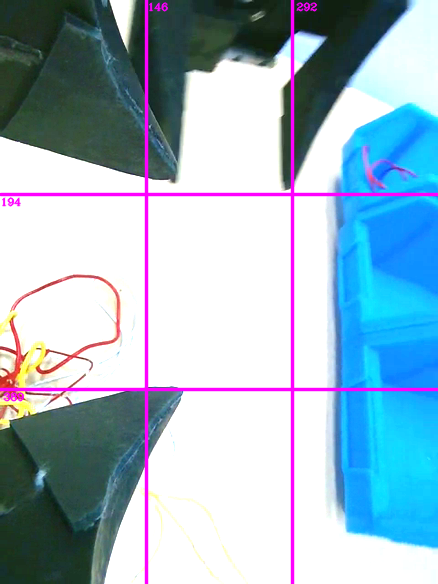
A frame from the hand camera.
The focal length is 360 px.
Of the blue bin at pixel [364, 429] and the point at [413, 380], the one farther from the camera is the point at [413, 380].
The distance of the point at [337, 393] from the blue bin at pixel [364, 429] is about 6.3cm.
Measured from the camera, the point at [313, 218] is 45.3cm away.
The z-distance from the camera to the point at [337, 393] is 34.4cm.
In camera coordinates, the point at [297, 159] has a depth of 25.7cm.
